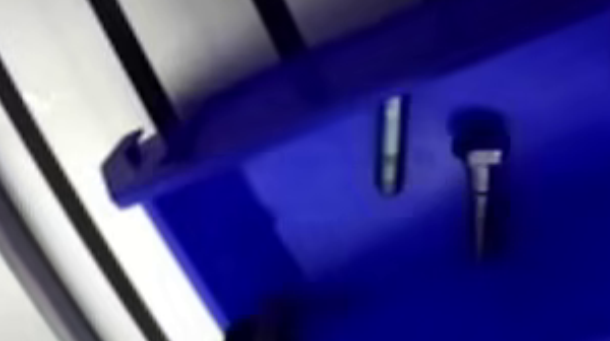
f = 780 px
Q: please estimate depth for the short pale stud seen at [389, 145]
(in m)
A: About 0.247 m from the camera.
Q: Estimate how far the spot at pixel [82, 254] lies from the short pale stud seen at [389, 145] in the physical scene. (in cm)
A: Approximately 12.7 cm.
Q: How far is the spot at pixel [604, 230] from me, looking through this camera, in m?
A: Its depth is about 0.243 m.
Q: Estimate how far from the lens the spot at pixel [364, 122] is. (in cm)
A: The camera is 25.3 cm from the spot at pixel [364, 122].
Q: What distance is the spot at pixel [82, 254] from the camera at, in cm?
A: Depth: 29.1 cm.
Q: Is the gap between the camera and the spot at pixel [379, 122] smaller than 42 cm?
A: Yes
